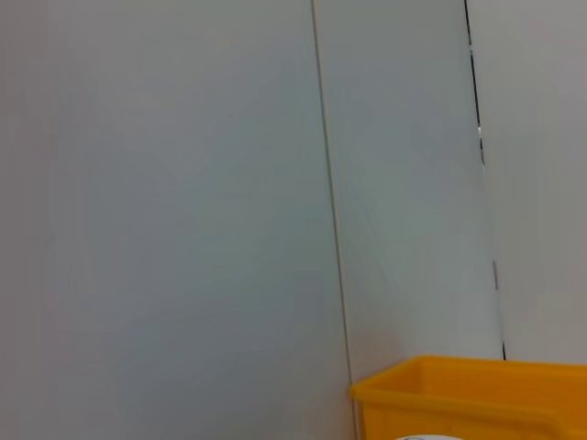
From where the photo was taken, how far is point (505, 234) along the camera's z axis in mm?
841

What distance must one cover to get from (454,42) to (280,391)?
1.894 ft

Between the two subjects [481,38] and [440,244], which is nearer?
[440,244]

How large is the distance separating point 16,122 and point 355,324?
36.6 centimetres

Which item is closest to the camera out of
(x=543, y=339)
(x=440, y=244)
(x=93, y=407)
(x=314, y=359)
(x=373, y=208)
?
(x=93, y=407)

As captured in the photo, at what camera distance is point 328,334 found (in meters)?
0.531

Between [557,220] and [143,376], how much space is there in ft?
2.126

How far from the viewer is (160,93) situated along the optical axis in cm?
40.5

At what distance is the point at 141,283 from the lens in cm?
38.0

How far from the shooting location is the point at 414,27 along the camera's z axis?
2.362 feet

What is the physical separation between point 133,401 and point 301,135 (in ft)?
0.912

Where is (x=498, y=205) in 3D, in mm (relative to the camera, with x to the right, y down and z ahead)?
(317, -25, 844)

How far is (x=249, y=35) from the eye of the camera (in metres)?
0.483

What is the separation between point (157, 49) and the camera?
40.7cm

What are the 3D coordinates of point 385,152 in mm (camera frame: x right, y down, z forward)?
(113, -80, 641)

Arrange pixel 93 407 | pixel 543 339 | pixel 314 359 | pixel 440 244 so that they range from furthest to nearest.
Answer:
pixel 543 339
pixel 440 244
pixel 314 359
pixel 93 407

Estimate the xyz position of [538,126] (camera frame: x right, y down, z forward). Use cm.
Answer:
(35.9, -13.8, 80.5)

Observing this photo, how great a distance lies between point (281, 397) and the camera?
0.474m

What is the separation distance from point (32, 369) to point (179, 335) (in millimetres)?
104

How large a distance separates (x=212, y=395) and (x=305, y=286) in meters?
0.137

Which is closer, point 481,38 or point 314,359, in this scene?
point 314,359

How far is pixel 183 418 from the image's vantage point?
0.398 m

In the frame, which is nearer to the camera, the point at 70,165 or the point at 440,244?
the point at 70,165
